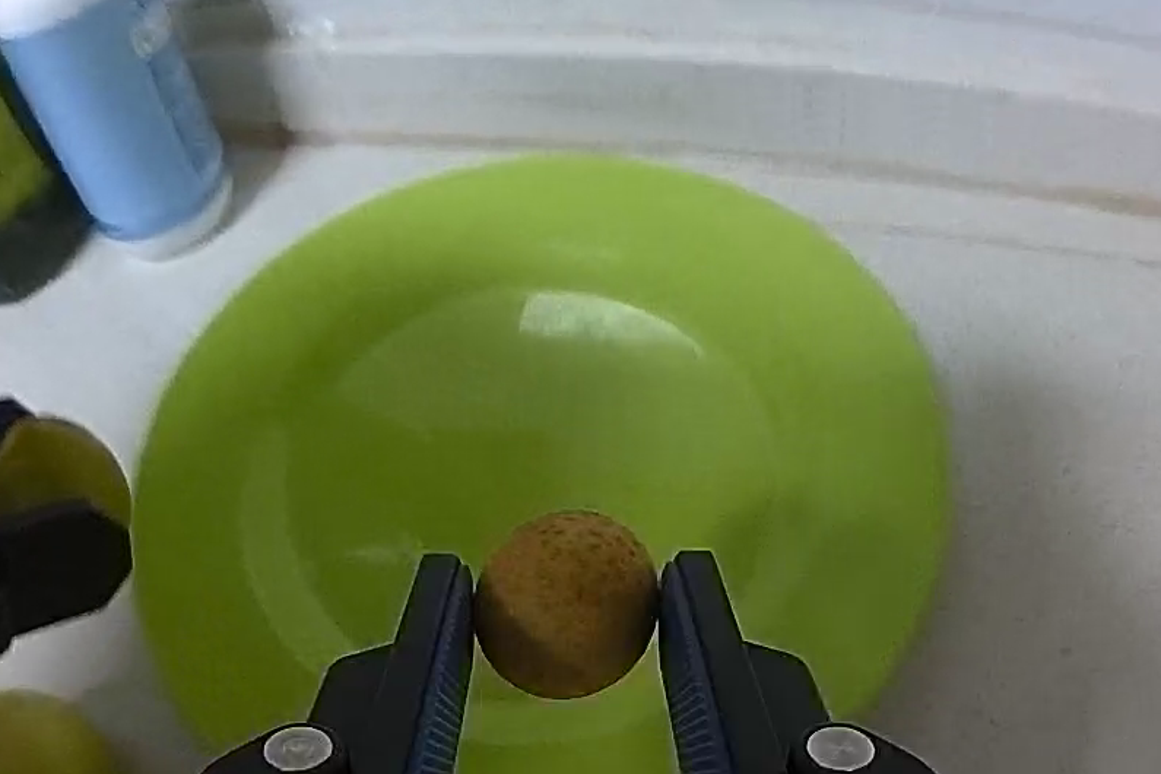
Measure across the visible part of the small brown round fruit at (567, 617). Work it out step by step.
Physical size ≈ 2.7 cm
Endpoints: (567, 510), (567, 700)
Size in pixels = 700 - 510 = 190 px
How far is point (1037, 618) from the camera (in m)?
0.199
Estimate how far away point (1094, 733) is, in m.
0.176
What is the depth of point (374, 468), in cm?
24.8
